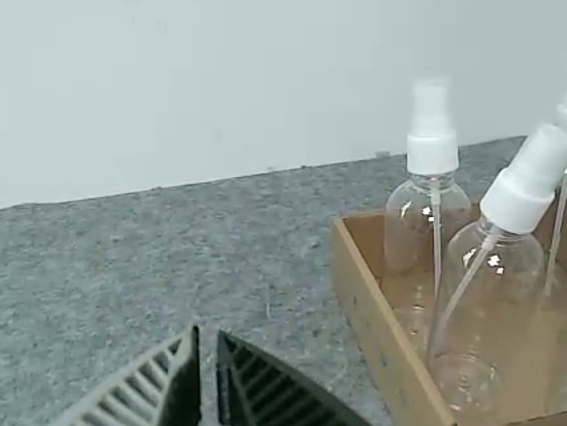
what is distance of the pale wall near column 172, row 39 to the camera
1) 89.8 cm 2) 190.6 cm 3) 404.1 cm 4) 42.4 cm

4

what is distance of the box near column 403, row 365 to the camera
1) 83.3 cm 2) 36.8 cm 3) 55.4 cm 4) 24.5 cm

4

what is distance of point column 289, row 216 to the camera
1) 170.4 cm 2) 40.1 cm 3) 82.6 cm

2

